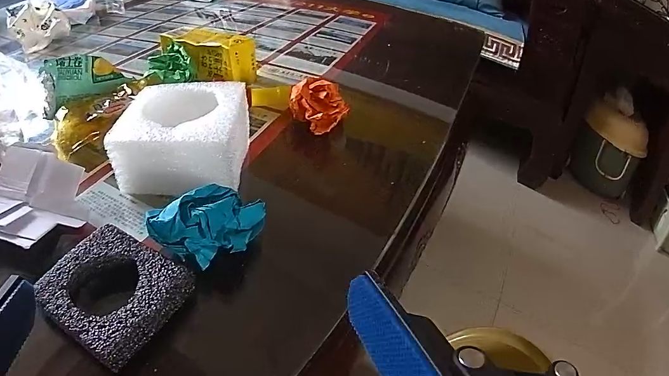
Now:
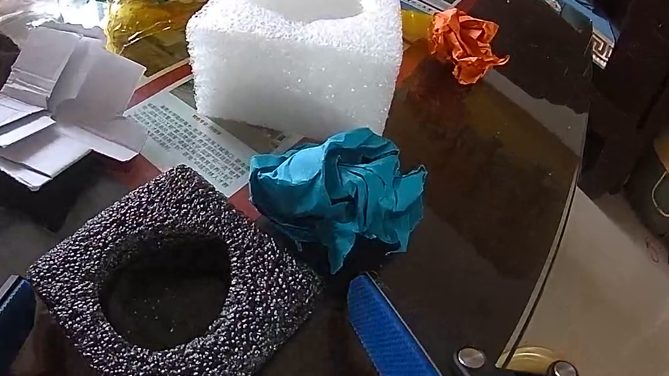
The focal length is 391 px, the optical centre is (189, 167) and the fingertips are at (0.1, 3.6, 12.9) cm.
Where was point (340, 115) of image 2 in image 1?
[202, 179]
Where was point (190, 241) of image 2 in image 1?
[116, 263]
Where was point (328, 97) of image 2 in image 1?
[193, 170]
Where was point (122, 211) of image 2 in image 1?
[77, 252]
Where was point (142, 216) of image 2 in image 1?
[87, 253]
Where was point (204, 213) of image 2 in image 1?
[121, 246]
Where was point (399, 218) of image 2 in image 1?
[245, 233]
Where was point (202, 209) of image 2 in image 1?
[120, 245]
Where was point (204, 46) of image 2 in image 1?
[115, 151]
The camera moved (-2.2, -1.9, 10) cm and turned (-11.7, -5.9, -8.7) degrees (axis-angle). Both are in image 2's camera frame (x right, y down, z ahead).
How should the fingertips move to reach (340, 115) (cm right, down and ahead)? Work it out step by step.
In image 1: (202, 179)
Lens distortion: too large to triangulate
Depth ≈ 14.5 cm
Right of the camera ≈ 5.9 cm
Down from the camera ≈ -2.0 cm
Offset = (right, down, depth) − fingertips = (5.9, -2.0, 14.5) − (0.1, 3.6, 12.9) = (5.8, -5.6, 1.6) cm
Between the fingers? no
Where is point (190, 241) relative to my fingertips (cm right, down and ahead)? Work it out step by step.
In image 1: (116, 263)
Lens distortion: small
Corrected for the turn = (116, 263) rotated by (11.7, 5.9, 8.7) degrees = (151, 172)
Parallax in y = 172 − 241 = -69 px
Pixels from centre = 172 − 167 = 5 px
Depth = (focal length × move down − pixels from centre × move ahead) ÷ parallax = (391 × (-1.9) − 5 × 10) ÷ (-69) = (-742.9 − 50) ÷ (-69) = -792.9 ÷ (-69) = 11.5 cm
Right of the camera = (x − centre x) × depth ÷ focal length = (190 − 189) × 11.5 ÷ 391 = 0.0 cm
Down from the camera = (y − centre y) × depth ÷ focal length = (241 − 167) × 11.5 ÷ 391 = 2.2 cm
Offset = (right, down, depth) − fingertips = (0.0, 2.2, 11.5) − (0.1, 3.6, 12.9) = (-0.1, -1.4, -1.4) cm
Between the fingers? maybe
